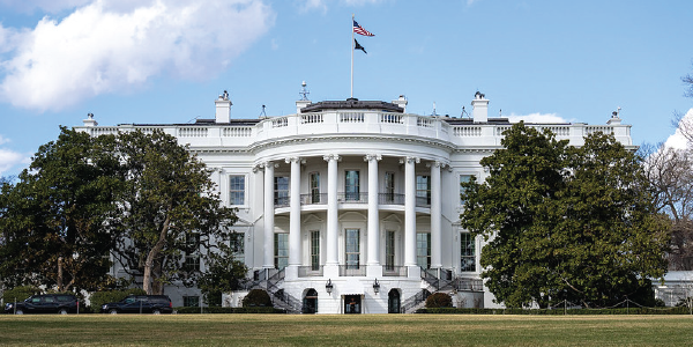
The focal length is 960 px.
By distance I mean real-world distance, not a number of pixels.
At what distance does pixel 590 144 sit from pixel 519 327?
22984 millimetres

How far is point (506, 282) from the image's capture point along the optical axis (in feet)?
151

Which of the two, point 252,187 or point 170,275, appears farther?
point 252,187

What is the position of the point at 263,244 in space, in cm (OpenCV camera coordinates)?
(-466, 401, 5419)

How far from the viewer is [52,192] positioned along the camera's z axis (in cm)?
4588

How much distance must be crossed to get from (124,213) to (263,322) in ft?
78.6

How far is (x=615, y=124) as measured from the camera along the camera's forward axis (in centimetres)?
5656

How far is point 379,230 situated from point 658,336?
111 feet

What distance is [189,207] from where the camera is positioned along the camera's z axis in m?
46.2

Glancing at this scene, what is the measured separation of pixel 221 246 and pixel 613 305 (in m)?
19.2

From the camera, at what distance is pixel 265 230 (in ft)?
174

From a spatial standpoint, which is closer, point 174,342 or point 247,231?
point 174,342

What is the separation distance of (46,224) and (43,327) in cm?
2305

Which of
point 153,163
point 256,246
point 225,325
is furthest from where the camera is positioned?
point 256,246

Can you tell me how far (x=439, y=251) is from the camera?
2072 inches

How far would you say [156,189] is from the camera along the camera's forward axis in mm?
46188

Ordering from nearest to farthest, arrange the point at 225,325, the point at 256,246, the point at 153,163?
the point at 225,325 < the point at 153,163 < the point at 256,246

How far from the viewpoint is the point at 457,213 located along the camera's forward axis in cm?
5566

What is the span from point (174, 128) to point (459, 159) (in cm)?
1670

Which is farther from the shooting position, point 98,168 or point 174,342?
point 98,168

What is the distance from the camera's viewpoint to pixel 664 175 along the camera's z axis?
68.1 meters

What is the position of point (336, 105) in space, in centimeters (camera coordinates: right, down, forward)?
(-57, -391, 5559)

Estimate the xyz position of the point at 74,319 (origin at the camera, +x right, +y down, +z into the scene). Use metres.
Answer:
(-8.62, 4.63, 30.44)
